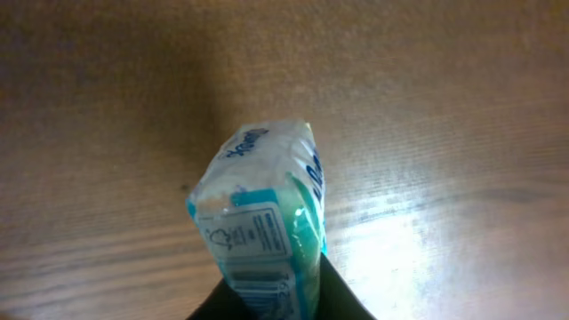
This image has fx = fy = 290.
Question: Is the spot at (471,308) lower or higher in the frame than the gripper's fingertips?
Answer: lower

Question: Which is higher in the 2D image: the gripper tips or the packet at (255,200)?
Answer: the packet at (255,200)

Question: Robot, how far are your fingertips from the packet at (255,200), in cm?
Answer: 4.7

